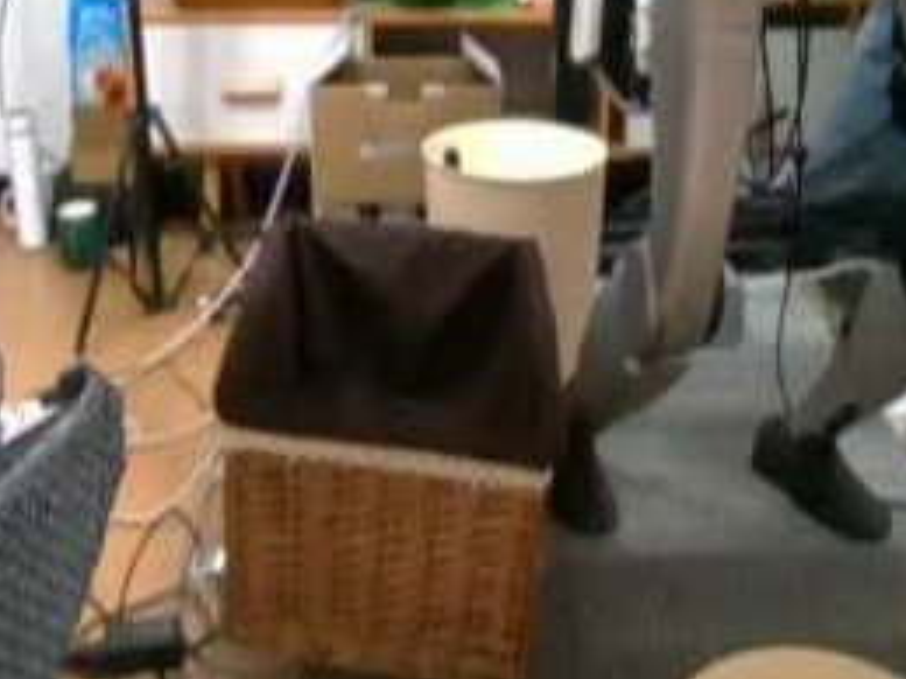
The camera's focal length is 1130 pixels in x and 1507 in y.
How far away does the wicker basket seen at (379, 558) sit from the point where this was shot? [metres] 1.074
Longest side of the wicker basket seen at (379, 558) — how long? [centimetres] 29.5
